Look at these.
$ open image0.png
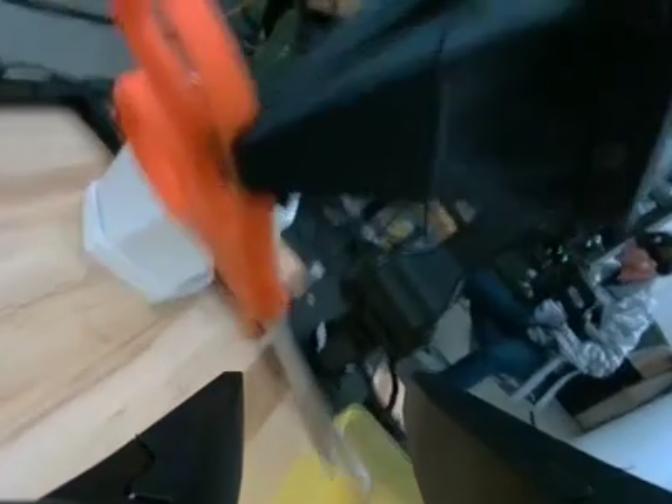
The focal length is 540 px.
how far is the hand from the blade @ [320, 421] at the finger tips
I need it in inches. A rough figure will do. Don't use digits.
Seventeen inches.
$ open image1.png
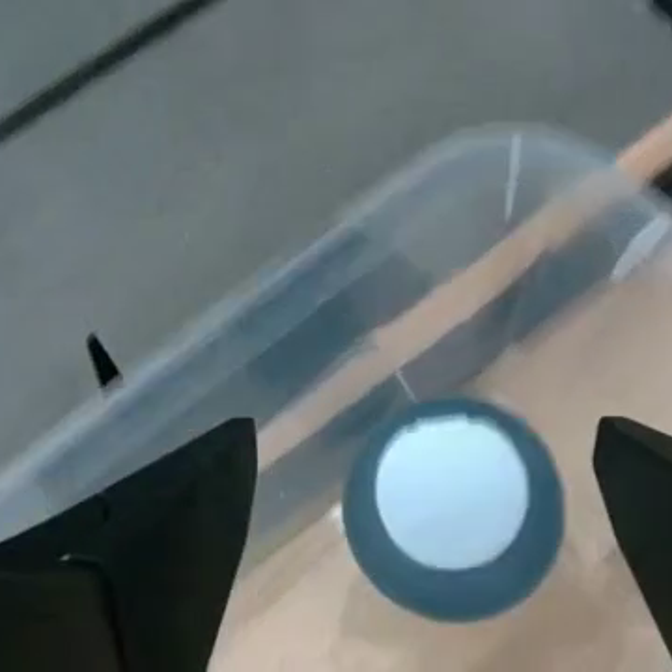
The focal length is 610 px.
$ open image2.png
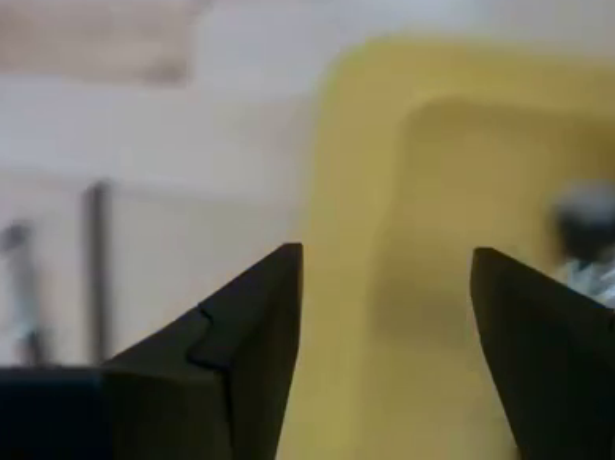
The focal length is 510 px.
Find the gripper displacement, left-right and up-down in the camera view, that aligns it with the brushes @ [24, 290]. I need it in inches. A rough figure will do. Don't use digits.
Six inches to the left; three inches down.
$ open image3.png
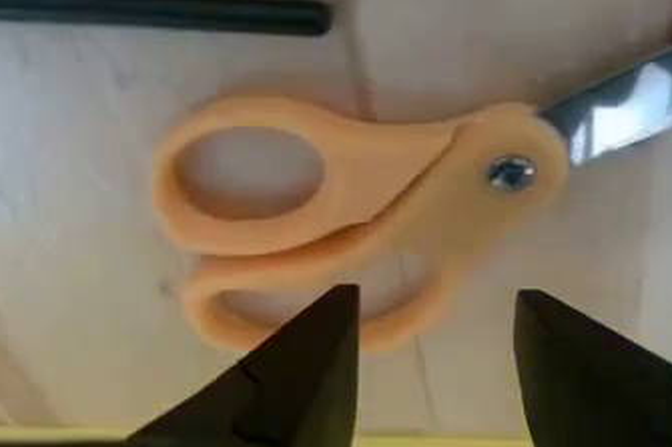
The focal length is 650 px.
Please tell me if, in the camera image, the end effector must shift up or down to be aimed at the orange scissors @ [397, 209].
Up.
